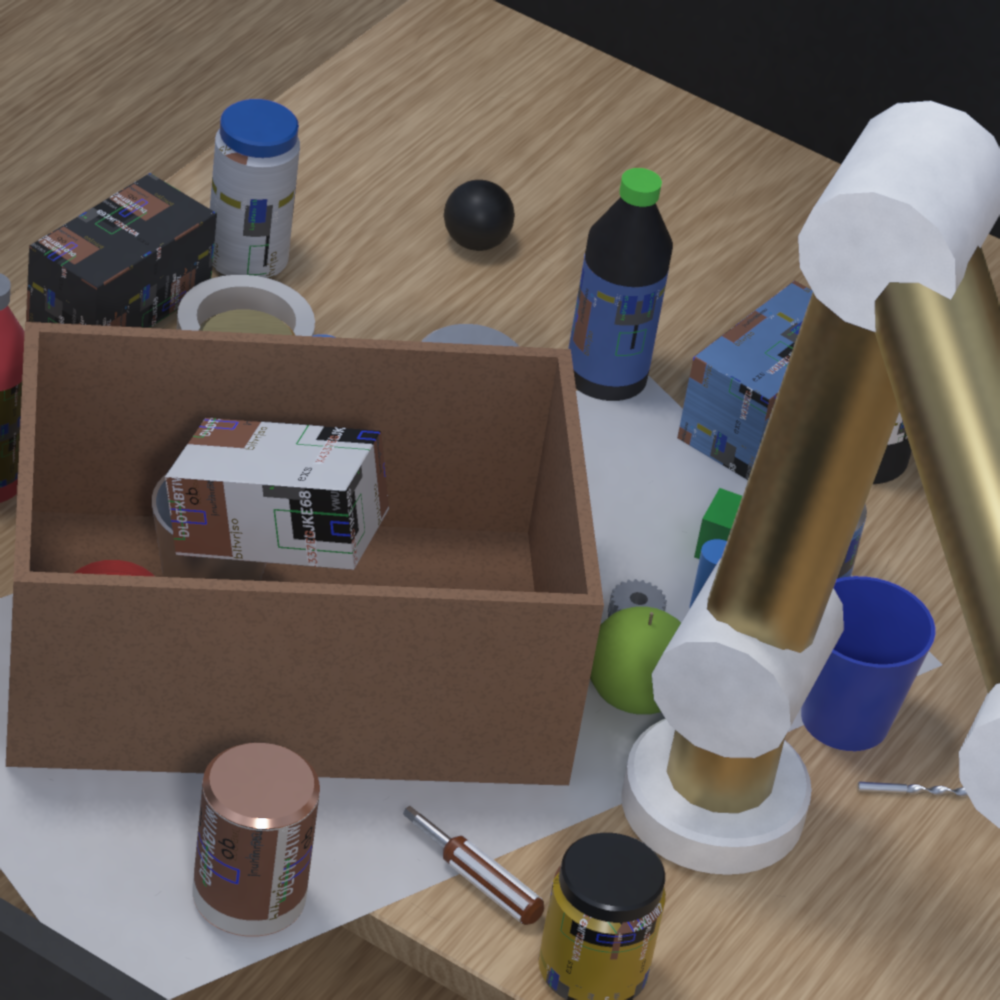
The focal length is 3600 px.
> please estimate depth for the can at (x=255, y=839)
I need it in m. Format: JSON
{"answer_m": 2.24}
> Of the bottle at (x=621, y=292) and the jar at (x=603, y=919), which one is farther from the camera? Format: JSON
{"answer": "bottle"}
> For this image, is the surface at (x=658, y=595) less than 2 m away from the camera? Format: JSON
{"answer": false}
